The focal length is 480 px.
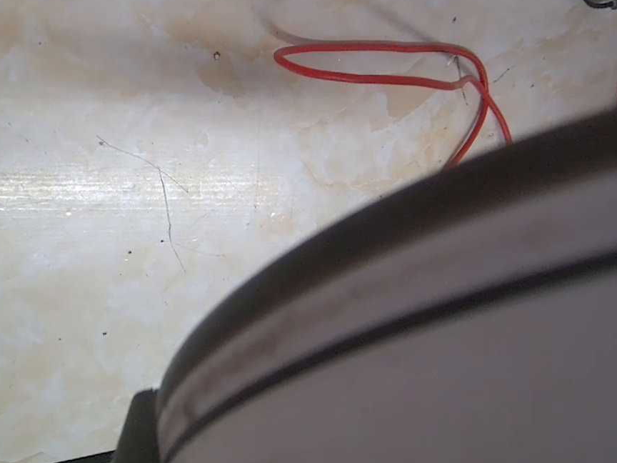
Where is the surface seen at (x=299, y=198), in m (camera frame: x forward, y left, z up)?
(0.283, 0.007, 0.018)

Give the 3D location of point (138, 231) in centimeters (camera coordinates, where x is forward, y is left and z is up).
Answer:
(23.6, 8.6, -0.1)

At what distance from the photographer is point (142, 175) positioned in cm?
22.2

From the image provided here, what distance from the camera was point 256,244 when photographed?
281 millimetres

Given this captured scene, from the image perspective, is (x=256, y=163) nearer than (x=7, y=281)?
No

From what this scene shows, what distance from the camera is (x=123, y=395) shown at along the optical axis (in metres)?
0.28

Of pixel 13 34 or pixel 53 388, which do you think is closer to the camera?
pixel 13 34

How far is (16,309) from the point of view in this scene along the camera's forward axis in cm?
21.8

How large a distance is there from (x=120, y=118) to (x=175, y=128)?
1.10 inches

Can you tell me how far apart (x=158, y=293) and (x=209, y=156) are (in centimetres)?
7.9

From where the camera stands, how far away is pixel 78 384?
0.853 ft

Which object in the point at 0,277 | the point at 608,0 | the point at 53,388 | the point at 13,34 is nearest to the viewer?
the point at 13,34

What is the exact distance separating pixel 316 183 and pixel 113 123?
12.3 cm

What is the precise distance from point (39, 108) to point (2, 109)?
0.01 meters

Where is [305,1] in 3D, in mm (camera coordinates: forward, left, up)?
(227, 1, 103)

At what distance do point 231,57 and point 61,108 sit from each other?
0.08 meters

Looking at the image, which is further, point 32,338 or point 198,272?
point 198,272

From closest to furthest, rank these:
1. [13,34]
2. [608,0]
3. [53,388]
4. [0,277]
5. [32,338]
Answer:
[13,34]
[0,277]
[32,338]
[53,388]
[608,0]

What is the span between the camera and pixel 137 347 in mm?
271

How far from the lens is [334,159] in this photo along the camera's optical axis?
0.928 feet

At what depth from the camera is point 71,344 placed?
0.806 feet

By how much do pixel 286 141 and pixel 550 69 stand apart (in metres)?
0.18

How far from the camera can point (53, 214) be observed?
0.21 metres
